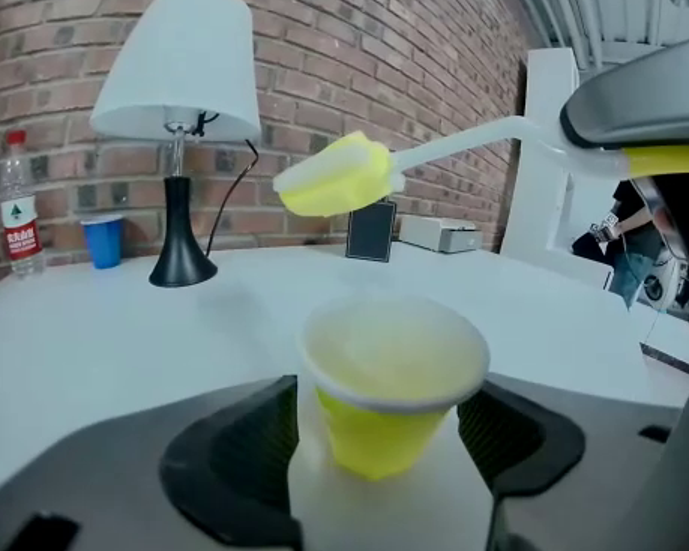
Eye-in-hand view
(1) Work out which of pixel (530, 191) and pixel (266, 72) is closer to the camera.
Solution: Pixel (266, 72)
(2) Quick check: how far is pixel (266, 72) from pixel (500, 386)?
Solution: Approx. 560 mm
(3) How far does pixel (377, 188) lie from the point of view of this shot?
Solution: Approx. 120 mm
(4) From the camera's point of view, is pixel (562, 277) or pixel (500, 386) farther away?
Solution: Pixel (562, 277)
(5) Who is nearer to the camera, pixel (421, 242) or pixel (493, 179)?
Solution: Pixel (421, 242)
